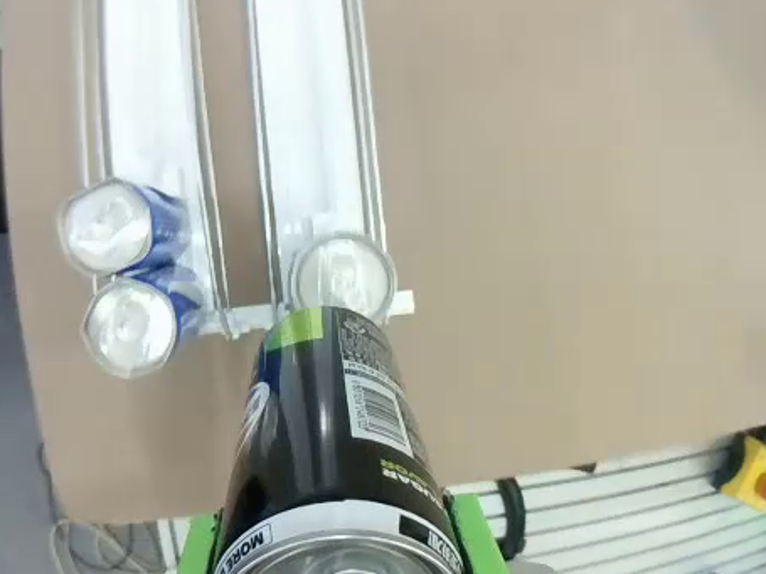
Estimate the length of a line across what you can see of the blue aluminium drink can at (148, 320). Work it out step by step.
Physical size ≈ 4.9 cm
Edge pixels: (111, 283), (175, 348)
Size in pixels = sqrt((175 - 111)^2 + (348 - 283)^2) = 91 px
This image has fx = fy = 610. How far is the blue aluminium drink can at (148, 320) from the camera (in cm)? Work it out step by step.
Distance = focal length * physical size / size in pixels = 610 * 4.9 / 91 = 32.8 cm
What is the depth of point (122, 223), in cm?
29.9
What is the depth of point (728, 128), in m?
0.444
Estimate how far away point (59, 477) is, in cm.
46.8
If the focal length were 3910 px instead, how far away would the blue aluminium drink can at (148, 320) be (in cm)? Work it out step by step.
Distance = focal length * physical size / size in pixels = 3910 * 4.9 / 91 = 210.5 cm
